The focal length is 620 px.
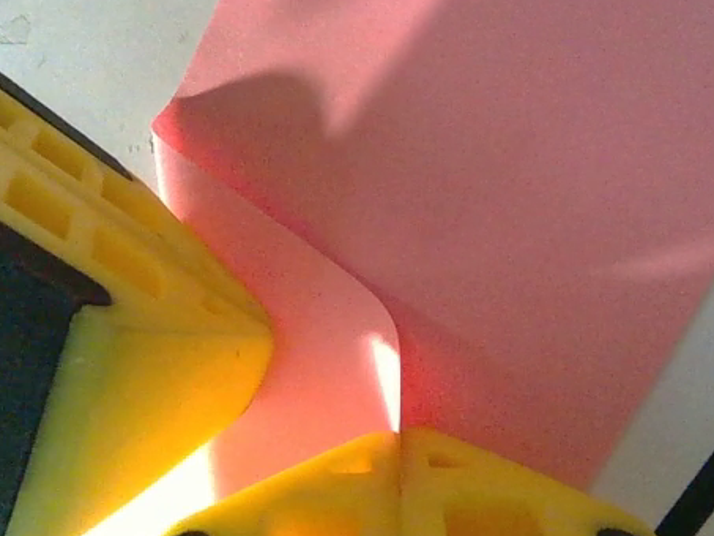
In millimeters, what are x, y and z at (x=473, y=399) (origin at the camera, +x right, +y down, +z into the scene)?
(17, 20, 93)

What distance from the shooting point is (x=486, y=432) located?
0.092 meters

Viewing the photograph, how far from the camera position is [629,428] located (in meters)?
0.083

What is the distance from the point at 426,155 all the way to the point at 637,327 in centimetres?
4.0

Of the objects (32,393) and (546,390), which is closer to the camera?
(32,393)

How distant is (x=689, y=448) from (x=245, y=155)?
8.4cm

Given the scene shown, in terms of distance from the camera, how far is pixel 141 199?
10.0cm

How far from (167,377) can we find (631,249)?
0.205 ft

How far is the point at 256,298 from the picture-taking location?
0.111 m

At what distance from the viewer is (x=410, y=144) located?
99 millimetres

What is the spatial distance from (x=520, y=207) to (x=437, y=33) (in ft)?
0.104

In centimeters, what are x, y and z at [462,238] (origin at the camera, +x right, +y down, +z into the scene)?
(1.6, -0.5, 9.5)

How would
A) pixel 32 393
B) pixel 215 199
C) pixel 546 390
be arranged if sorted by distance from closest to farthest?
pixel 32 393
pixel 546 390
pixel 215 199

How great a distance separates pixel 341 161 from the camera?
0.344 ft

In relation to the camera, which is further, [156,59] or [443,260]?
[156,59]

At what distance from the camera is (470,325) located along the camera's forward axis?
9.4 cm

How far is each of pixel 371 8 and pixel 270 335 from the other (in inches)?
2.24

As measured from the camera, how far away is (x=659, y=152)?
0.271 feet

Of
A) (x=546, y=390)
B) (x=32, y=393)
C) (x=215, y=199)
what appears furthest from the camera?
(x=215, y=199)

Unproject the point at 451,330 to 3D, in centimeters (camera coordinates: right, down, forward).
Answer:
(1.4, 0.9, 9.5)

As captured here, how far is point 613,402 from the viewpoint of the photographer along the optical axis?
84 millimetres

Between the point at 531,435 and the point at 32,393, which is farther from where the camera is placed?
the point at 531,435
